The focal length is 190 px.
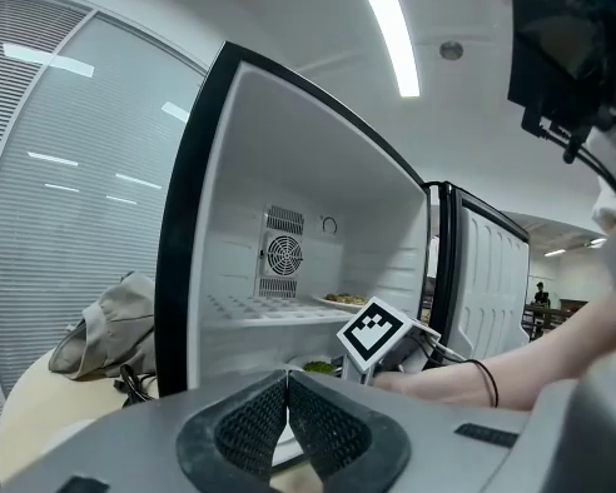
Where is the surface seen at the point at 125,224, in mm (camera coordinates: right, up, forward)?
(-957, 155, 750)

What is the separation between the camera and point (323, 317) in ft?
0.77

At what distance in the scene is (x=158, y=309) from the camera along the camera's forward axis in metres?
0.09

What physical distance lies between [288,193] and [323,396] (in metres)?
0.37

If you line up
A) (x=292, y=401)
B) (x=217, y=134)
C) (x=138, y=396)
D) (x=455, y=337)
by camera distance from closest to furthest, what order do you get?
(x=292, y=401), (x=217, y=134), (x=138, y=396), (x=455, y=337)

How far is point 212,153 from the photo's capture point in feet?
0.39

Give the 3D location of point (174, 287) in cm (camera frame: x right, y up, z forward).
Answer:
(-8.3, -2.4, 9.9)

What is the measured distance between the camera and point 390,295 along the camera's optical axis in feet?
1.22

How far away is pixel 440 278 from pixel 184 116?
1566 millimetres

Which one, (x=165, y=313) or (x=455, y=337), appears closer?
(x=165, y=313)

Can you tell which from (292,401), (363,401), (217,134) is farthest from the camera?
(217,134)

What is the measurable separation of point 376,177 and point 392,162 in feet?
0.15

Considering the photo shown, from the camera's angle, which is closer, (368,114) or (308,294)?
(308,294)

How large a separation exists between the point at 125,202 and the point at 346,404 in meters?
1.24

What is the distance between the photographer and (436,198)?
1.165 feet

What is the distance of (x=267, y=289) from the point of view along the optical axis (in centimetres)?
36.0

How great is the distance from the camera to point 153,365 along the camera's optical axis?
28.4 centimetres

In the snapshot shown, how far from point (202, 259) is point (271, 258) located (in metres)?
0.25

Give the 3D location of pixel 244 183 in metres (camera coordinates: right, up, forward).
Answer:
(-0.114, 0.120, 0.334)

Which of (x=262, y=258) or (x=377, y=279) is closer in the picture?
(x=262, y=258)

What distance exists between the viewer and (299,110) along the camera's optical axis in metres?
0.19

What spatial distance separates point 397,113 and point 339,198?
3294 mm

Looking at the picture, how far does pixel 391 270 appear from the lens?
38.0 cm
